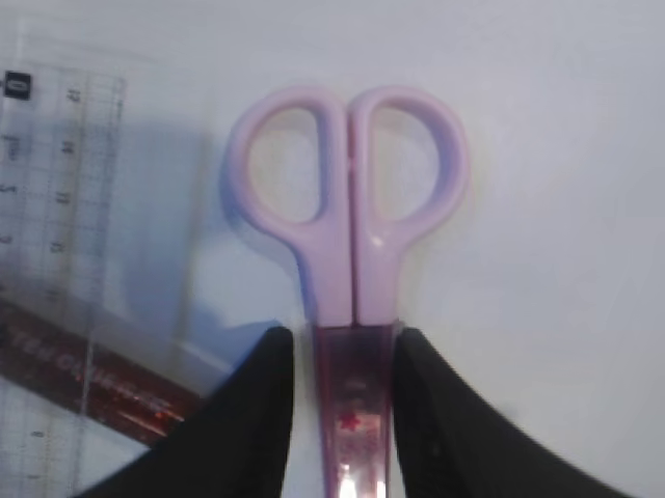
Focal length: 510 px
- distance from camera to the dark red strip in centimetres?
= 9.7
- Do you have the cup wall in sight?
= no
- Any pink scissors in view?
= yes
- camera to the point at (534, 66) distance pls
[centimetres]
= 10.6
